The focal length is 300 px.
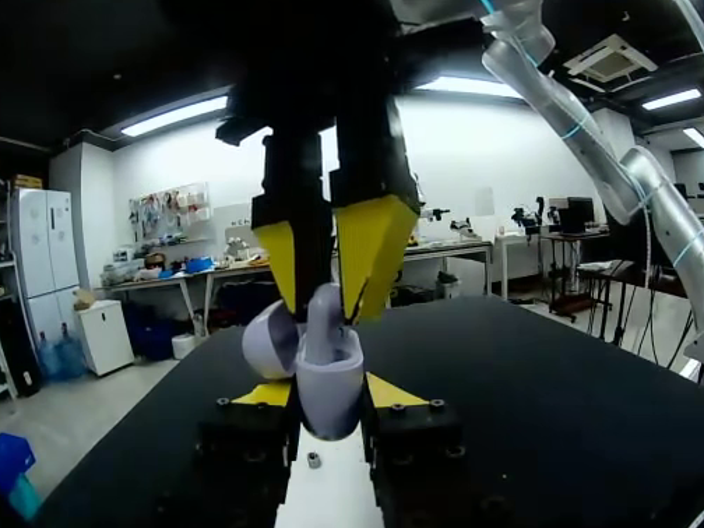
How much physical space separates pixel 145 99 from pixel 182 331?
2.560 m

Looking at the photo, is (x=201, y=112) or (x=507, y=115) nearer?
(x=201, y=112)

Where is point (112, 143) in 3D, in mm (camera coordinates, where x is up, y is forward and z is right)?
(1630, 2701, -3150)

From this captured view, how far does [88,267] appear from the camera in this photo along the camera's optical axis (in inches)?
91.10

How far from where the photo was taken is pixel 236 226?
295.7cm

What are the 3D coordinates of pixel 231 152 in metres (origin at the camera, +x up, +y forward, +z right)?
(1.246, 2.926, -1.332)

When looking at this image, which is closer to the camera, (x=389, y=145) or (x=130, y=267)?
(x=389, y=145)

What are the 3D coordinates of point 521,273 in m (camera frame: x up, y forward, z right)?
(-0.113, 3.334, 2.178)

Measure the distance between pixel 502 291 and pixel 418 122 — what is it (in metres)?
2.097

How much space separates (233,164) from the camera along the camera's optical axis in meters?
2.935

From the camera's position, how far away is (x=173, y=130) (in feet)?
9.360

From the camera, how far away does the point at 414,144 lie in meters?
3.042

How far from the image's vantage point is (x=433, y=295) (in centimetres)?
293.3

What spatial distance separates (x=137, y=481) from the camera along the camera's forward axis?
6.34 inches

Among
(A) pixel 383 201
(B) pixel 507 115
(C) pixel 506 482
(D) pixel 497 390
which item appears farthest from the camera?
(B) pixel 507 115

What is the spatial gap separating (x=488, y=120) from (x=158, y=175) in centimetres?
407.9

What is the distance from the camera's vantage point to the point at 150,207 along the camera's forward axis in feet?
9.398

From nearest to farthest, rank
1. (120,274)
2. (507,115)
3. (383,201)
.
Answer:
(383,201) < (120,274) < (507,115)

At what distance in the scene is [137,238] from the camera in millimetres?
2885

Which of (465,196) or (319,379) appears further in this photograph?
(465,196)

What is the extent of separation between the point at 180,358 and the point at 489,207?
3.422m

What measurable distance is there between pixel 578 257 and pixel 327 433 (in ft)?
12.954

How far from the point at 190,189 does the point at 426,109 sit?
2.857m
